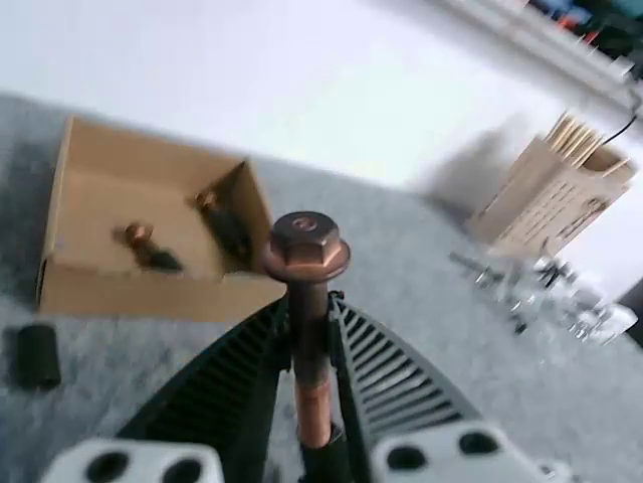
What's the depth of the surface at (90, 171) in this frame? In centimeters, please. The surface at (90, 171) sits about 39.0 centimeters away.
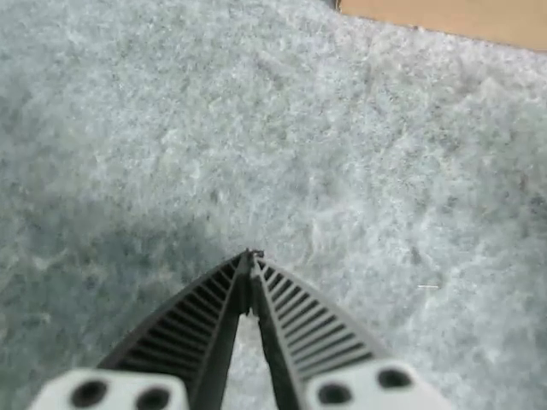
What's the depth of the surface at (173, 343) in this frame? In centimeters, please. The surface at (173, 343) sits about 8.9 centimeters away.
